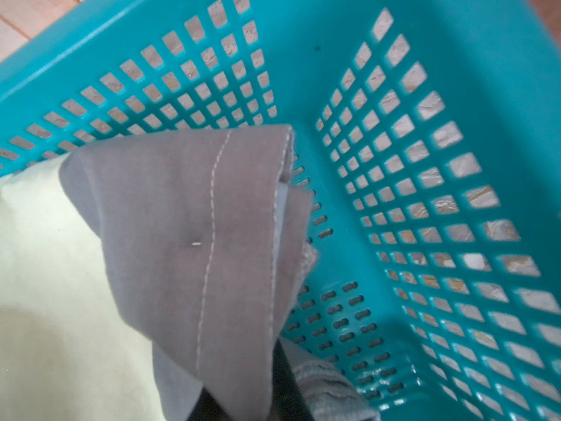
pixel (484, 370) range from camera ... 12.2 centimeters
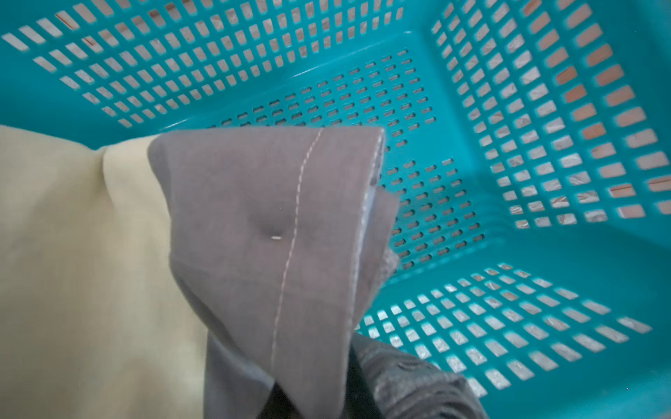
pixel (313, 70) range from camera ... 22.7 centimeters
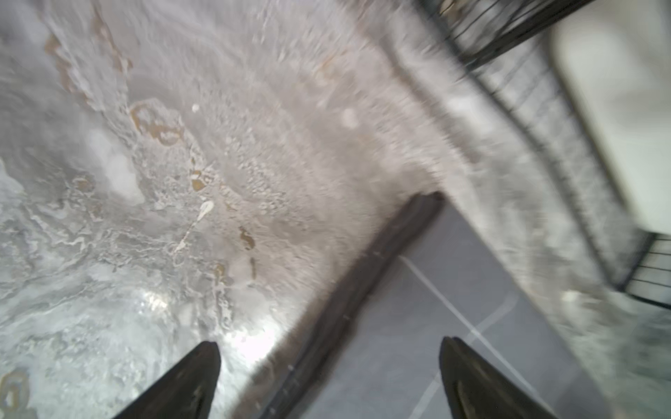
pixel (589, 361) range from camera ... 19.2 centimeters
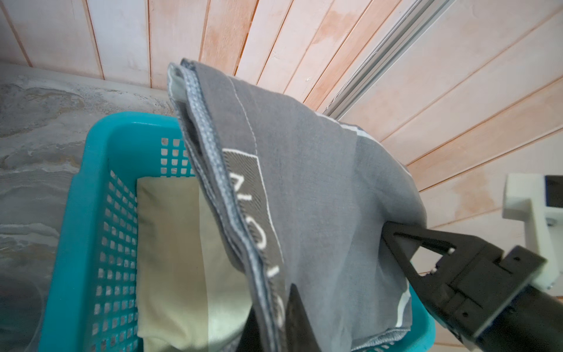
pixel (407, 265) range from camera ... 17.9 centimeters
